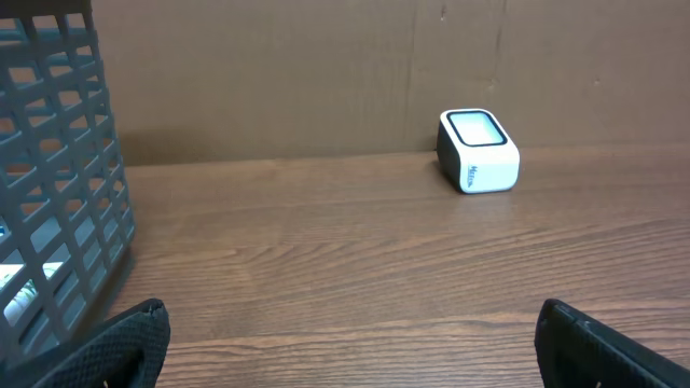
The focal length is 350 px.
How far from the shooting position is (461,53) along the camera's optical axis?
56.4cm

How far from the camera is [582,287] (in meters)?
0.339

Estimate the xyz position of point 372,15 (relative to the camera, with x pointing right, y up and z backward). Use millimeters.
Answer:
(39, 271, -525)

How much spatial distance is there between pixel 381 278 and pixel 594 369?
291mm

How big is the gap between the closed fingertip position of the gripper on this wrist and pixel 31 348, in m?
0.197

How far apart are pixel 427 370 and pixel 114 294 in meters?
0.295

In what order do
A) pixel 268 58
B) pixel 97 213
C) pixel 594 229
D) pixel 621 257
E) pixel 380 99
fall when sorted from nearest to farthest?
pixel 97 213
pixel 621 257
pixel 594 229
pixel 268 58
pixel 380 99

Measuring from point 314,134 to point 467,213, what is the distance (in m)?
0.293

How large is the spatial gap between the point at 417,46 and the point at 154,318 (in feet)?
1.836

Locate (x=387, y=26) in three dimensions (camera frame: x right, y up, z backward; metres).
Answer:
(0.063, 0.259, -0.535)

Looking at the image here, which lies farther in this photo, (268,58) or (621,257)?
(268,58)

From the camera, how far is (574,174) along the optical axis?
0.555m

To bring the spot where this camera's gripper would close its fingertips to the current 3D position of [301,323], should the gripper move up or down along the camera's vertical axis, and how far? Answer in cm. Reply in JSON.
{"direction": "down", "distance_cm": 7.8}

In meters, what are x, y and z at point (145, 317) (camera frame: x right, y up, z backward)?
(-0.049, -0.030, -0.084)

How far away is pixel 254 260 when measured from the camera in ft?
1.242

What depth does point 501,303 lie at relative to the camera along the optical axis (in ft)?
1.058

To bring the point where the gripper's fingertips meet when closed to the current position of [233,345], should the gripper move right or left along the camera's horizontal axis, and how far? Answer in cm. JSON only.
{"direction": "left", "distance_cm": 9.2}

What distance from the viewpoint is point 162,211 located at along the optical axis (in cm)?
46.6

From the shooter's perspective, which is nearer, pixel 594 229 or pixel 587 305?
pixel 587 305

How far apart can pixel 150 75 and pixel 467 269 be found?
21.01 inches

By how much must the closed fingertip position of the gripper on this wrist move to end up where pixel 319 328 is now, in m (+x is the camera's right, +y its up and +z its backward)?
(-0.022, -0.081, -0.206)

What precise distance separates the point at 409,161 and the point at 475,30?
0.753 feet

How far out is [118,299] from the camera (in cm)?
33.1

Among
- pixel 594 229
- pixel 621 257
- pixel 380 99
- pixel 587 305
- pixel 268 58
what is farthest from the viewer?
pixel 380 99

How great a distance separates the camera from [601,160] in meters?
0.599

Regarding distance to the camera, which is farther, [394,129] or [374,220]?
[394,129]

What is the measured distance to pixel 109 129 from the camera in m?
0.294
